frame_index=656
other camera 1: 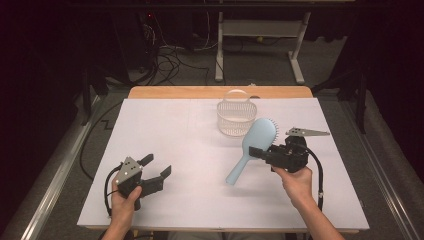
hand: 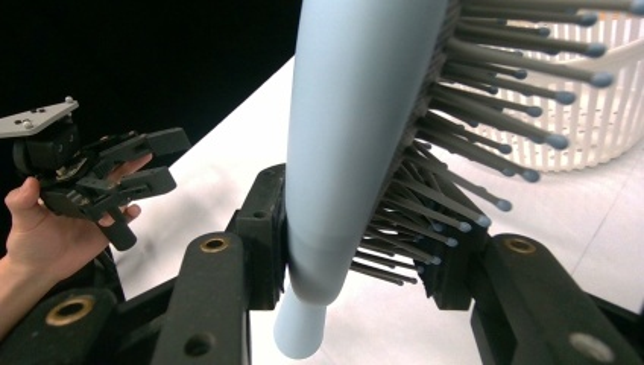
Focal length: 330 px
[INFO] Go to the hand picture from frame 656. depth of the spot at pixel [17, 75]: 84.6 centimetres
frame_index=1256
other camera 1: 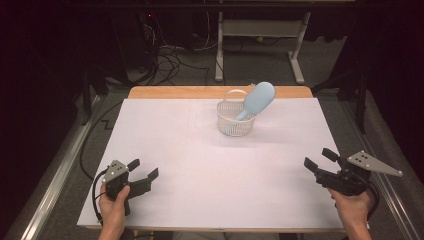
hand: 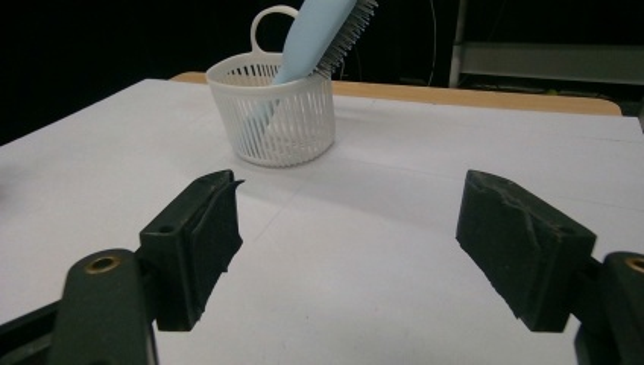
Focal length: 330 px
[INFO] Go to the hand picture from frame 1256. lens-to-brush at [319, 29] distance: 26.9 centimetres
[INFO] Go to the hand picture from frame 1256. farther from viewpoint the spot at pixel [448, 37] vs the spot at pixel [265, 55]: the spot at pixel [448, 37]
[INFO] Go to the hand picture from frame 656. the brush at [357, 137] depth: 5.4 centimetres
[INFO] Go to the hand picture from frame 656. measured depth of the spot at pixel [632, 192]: 19.5 centimetres
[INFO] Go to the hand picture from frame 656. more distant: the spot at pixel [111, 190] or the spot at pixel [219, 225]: the spot at pixel [219, 225]
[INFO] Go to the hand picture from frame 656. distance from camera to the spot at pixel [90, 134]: 97.9 centimetres
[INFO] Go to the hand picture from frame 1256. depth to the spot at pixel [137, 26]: 133.3 centimetres
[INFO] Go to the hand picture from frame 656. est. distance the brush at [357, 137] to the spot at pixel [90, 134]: 116.5 centimetres
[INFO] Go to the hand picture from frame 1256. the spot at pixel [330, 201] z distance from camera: 30.1 centimetres
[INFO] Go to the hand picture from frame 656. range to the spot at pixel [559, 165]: 21.4 centimetres
